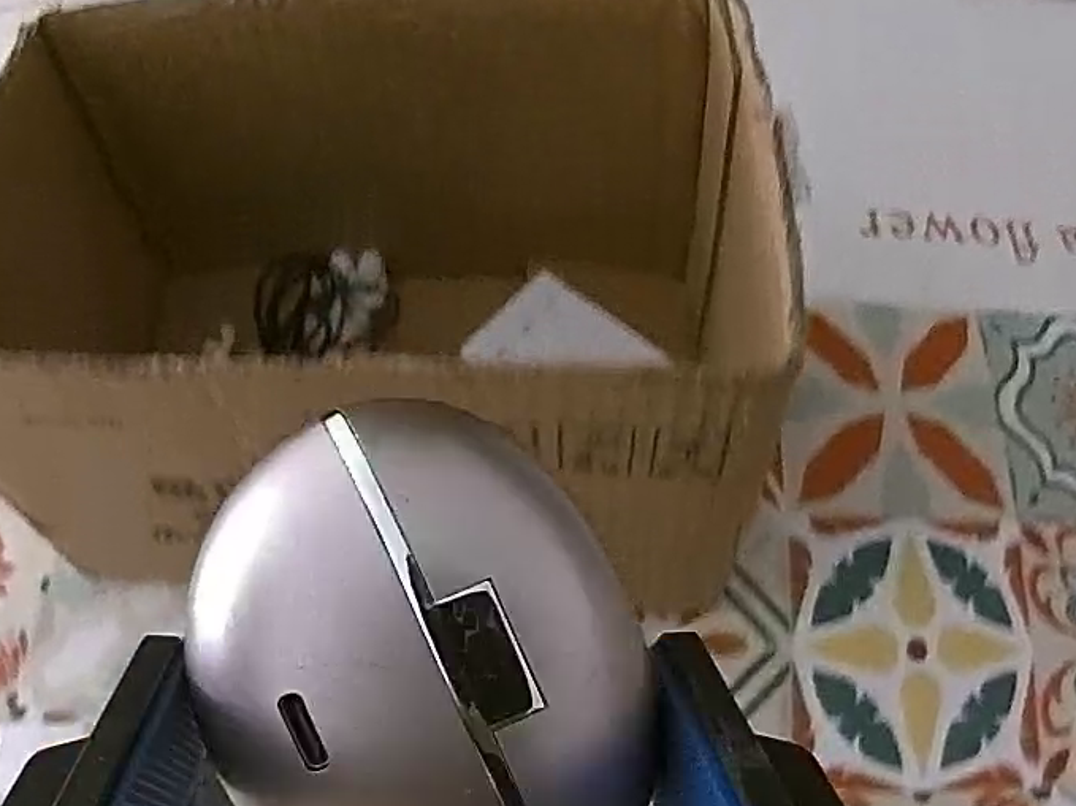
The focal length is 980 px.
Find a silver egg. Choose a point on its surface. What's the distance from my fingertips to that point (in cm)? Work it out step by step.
Where the fingertips would meet: pixel (427, 679), depth ≈ 12.9 cm
Silver egg: pixel (417, 659), depth ≈ 9.7 cm
Forward = object depth - fingertip depth = 9.7 - 12.9 = -3.2 cm
Right of the fingertips ≈ -0.1 cm
Down from the fingertips ≈ -1.1 cm
Straight-line distance = √(forward² + right² + down²) = √((-3.2)² + (-0.1)² + (-1.1)²) = 3.4 cm
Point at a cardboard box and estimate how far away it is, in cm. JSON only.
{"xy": [576, 122], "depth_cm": 32.1}
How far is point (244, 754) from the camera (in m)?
0.103
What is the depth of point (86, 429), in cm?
24.3
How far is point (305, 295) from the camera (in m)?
0.370
